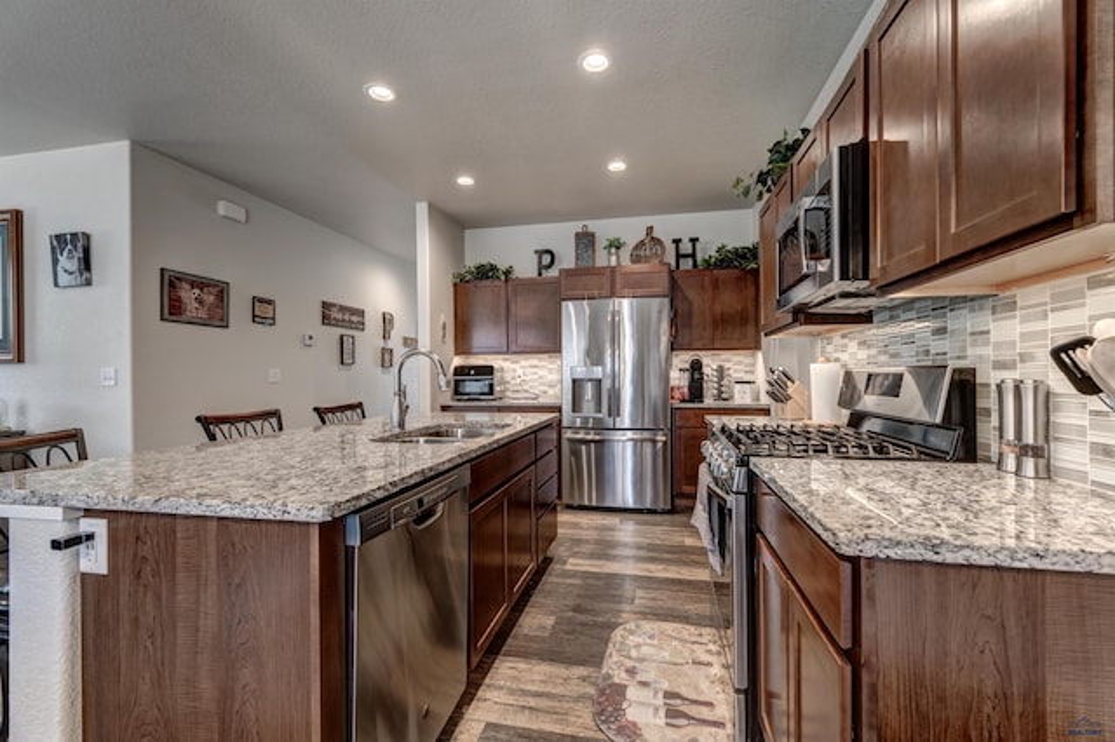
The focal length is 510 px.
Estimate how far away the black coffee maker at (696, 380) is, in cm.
466.4
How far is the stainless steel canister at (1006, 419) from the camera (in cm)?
128.3
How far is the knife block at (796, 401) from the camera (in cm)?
309.0
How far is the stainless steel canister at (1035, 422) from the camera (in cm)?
122.9
